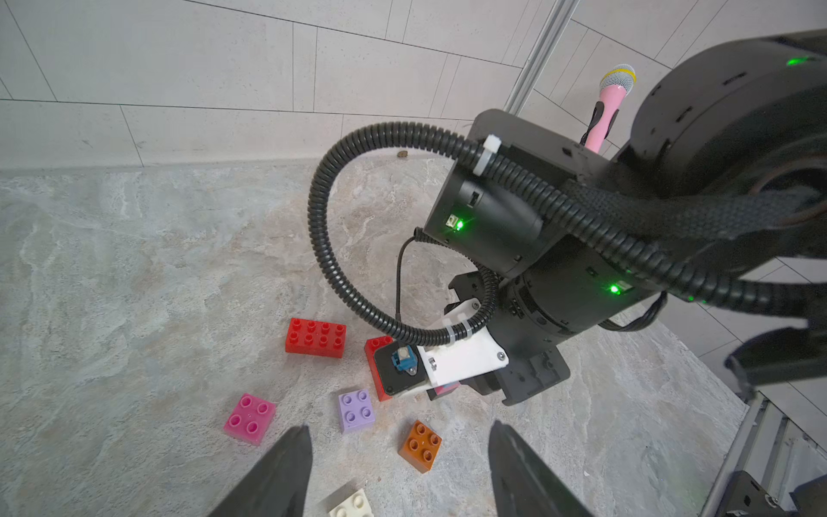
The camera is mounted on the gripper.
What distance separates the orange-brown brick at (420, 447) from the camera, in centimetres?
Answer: 28.0
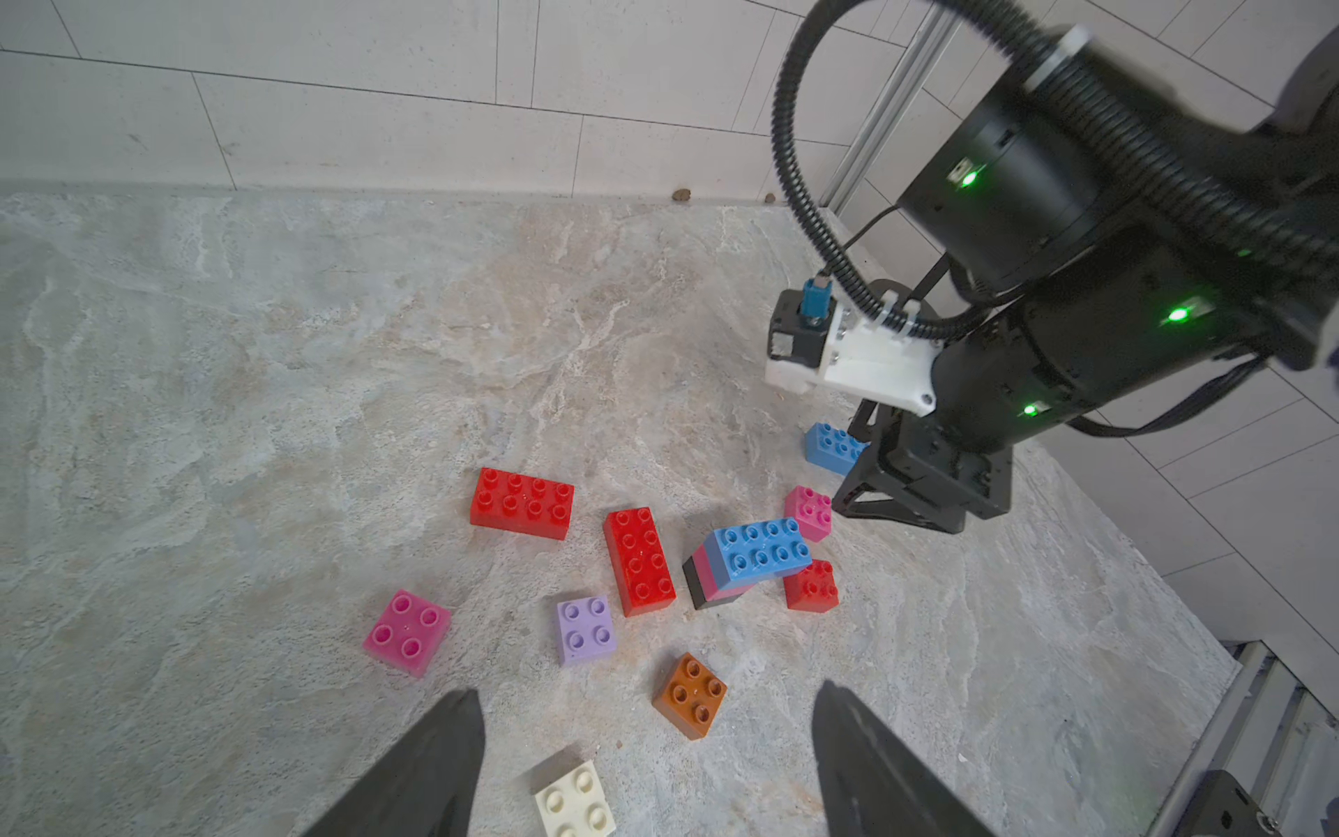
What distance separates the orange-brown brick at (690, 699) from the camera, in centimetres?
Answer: 27.0
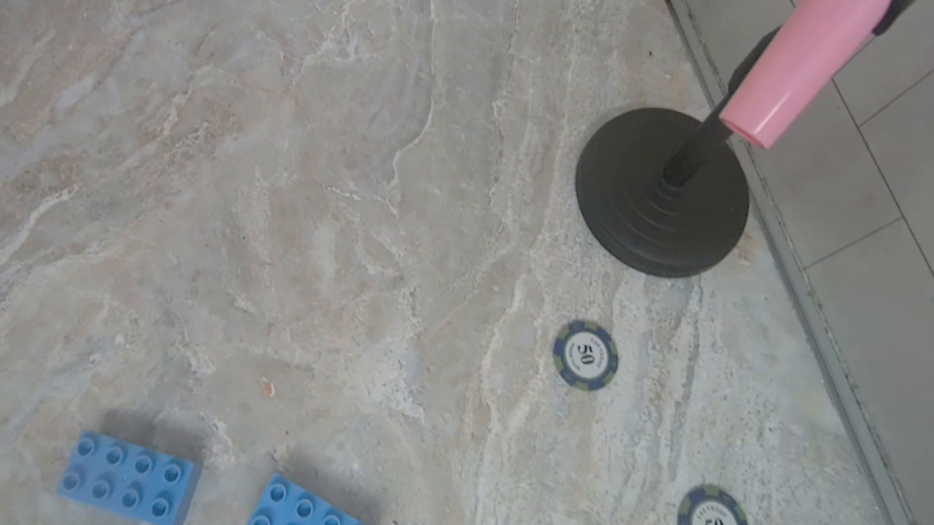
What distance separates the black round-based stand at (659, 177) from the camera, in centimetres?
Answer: 39.2
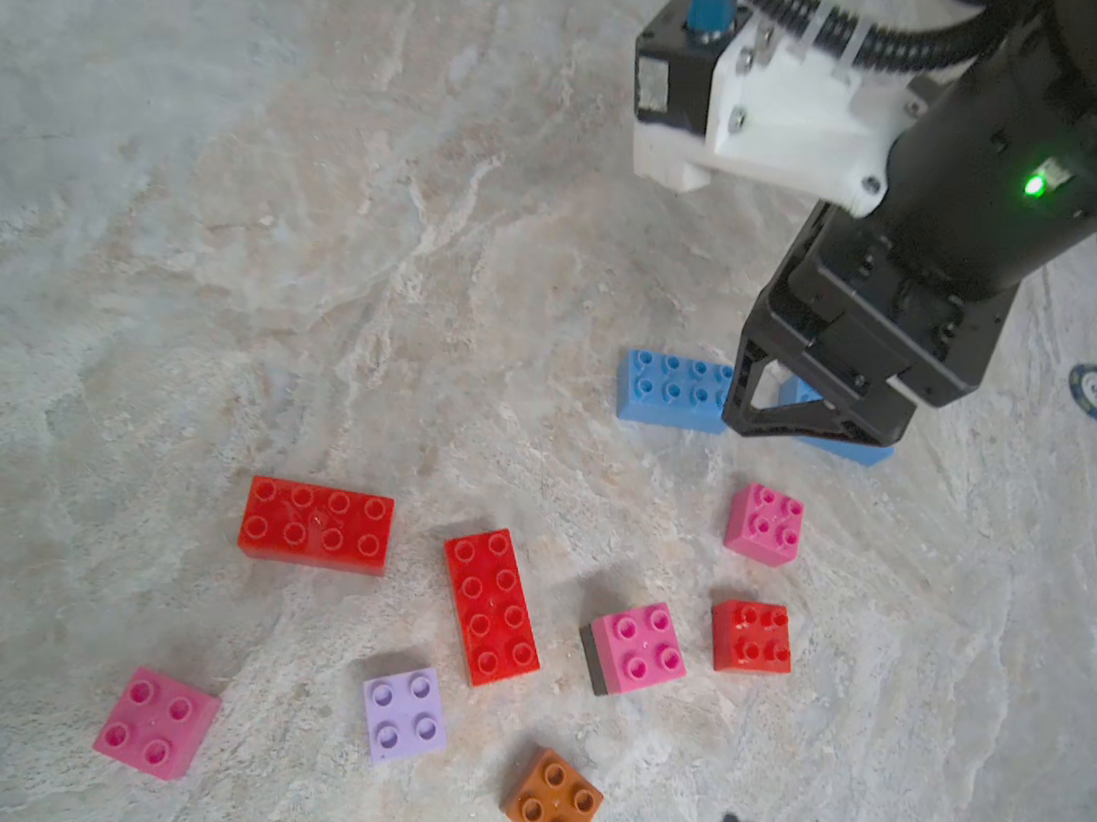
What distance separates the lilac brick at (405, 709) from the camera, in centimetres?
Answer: 25.4
